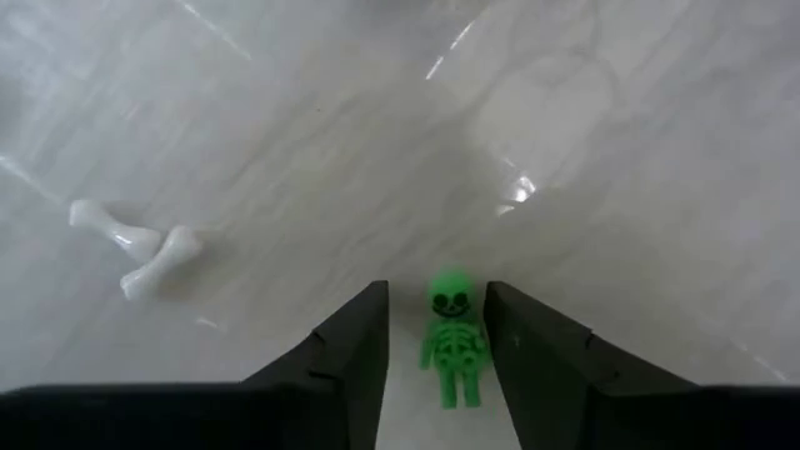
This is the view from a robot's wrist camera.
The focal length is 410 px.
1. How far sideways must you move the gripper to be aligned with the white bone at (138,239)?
left: 3.3in
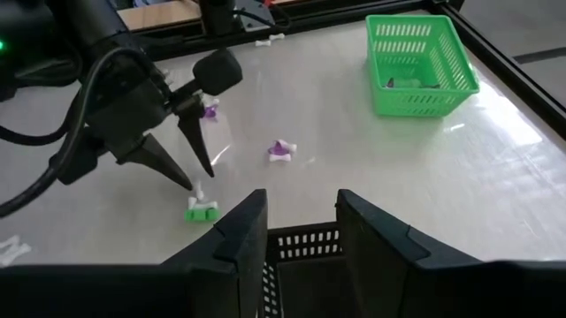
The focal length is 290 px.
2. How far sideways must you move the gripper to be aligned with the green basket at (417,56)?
right: 7.5in
